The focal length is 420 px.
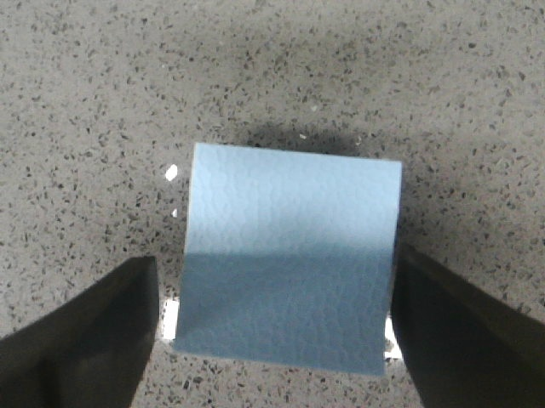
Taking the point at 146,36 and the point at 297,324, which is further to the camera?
the point at 146,36

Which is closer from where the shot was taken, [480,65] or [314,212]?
[314,212]

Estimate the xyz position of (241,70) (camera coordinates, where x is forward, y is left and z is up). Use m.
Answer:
(0.185, 0.014, 0.051)

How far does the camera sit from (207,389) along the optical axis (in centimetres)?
17.6

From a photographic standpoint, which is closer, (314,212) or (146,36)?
(314,212)

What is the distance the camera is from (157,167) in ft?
0.603

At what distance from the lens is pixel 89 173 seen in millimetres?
185

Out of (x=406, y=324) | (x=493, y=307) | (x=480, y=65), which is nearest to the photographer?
(x=493, y=307)

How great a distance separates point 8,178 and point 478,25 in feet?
0.709

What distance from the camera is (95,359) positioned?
7.7cm

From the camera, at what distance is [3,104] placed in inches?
7.44

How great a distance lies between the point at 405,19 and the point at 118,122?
0.440ft

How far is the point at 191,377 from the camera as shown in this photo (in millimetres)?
177

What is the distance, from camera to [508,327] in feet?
0.241

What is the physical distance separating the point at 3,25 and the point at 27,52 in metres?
0.018

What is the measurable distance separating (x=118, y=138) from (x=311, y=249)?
111mm

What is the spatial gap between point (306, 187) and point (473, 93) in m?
0.105

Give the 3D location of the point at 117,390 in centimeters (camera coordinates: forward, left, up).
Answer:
(8.7, 3.2, -4.2)

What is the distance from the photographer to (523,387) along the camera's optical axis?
6.5 cm

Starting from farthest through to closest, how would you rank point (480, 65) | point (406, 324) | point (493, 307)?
point (480, 65) → point (406, 324) → point (493, 307)

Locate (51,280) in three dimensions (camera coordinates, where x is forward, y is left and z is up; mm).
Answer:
(182, 96, -42)

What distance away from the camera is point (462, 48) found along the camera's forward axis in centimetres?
18.2
